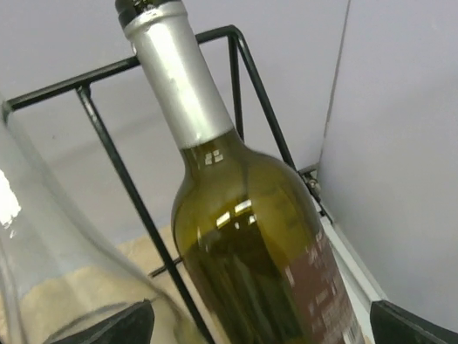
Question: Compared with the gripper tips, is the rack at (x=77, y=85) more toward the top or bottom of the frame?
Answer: Top.

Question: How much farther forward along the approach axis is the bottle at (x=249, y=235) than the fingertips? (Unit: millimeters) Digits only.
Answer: 34

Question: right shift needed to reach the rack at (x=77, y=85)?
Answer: No.

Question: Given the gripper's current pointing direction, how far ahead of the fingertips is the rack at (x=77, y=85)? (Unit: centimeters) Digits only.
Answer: 8.0

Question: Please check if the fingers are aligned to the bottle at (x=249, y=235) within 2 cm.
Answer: Yes.

